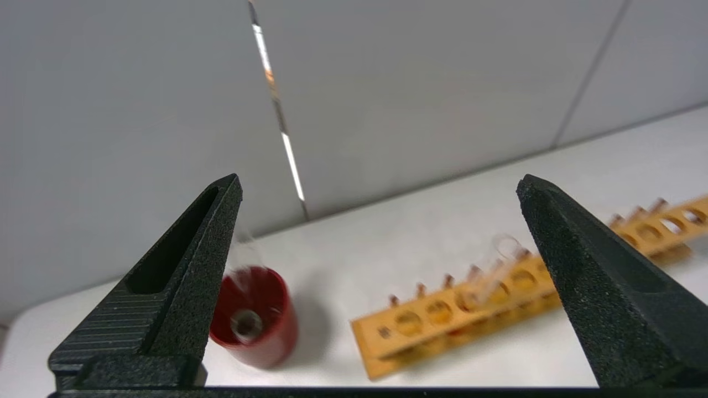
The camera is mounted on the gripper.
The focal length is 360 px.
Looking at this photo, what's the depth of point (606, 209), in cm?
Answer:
48.1 centimetres
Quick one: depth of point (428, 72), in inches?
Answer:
15.1 inches
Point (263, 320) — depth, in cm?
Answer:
38.9 centimetres
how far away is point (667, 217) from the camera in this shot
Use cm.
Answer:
37.0 centimetres
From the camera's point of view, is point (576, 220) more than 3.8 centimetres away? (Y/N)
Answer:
Y
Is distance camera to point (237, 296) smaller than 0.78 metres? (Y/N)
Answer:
Y
